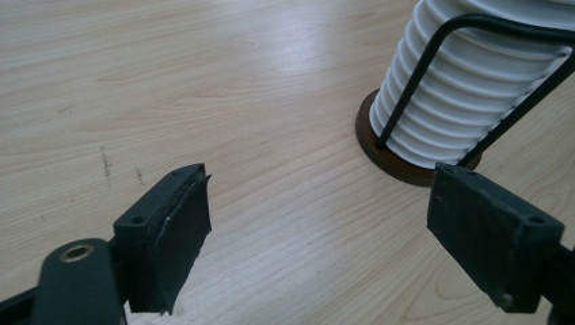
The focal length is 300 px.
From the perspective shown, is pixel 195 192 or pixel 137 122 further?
pixel 137 122

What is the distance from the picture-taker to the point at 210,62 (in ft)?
0.966

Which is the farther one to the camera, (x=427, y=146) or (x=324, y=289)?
(x=427, y=146)

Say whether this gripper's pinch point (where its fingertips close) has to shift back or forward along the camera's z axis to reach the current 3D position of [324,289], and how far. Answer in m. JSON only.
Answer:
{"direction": "forward", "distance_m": 0.070}

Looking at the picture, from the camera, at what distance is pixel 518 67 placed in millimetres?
152

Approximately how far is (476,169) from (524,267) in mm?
211

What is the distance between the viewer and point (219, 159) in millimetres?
231

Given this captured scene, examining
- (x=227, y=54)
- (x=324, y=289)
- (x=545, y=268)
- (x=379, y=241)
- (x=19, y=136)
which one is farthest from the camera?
(x=227, y=54)

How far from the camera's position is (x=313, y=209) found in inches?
8.41

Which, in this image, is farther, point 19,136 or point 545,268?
point 19,136

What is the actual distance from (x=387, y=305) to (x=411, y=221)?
0.063 metres

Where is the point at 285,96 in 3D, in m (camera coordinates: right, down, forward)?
(-0.002, -0.062, 0.275)

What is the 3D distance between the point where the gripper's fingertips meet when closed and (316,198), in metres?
0.108

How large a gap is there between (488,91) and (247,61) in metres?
0.215

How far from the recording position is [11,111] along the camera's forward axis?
24.1 cm

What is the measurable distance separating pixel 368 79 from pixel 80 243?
11.29 inches

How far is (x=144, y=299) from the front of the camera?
0.068 m

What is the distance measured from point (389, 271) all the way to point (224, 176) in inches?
5.26

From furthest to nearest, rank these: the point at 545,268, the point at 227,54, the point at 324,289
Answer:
the point at 227,54, the point at 324,289, the point at 545,268

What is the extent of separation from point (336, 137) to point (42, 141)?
235 mm

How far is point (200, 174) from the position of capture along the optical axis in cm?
9.0

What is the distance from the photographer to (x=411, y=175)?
22.5 centimetres

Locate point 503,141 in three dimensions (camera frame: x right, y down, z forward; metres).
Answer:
(0.196, -0.019, 0.266)

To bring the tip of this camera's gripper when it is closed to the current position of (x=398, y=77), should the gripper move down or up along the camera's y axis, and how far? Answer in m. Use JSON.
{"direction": "up", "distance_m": 0.066}

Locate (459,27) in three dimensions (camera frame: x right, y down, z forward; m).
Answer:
(0.084, -0.066, 0.143)

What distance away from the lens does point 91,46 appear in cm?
29.4

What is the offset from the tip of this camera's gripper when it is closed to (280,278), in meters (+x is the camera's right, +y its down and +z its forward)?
(-0.014, 0.065, 0.072)
